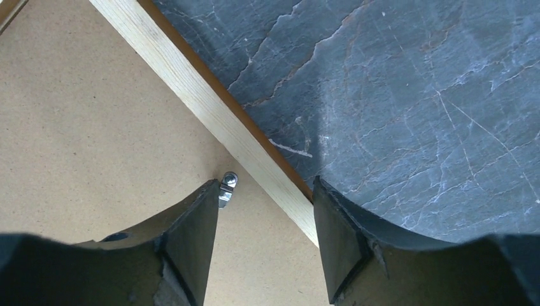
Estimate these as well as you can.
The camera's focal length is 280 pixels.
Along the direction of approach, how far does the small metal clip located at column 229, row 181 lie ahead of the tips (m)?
around 0.006 m
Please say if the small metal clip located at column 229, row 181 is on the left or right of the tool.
left
